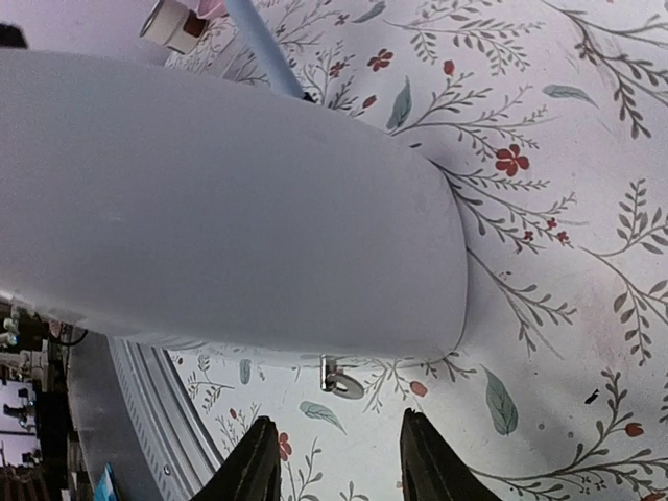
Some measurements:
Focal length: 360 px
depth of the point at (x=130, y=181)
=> 64 mm.
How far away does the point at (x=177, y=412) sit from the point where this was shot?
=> 261 mm.
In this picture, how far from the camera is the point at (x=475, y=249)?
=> 132 mm.
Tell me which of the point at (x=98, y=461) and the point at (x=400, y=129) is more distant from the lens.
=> The point at (x=98, y=461).
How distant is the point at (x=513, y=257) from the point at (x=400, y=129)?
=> 85 mm.
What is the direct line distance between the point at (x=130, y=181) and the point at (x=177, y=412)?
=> 266 mm.
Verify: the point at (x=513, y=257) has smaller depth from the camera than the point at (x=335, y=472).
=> Yep.
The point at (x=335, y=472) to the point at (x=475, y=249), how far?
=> 124 mm.
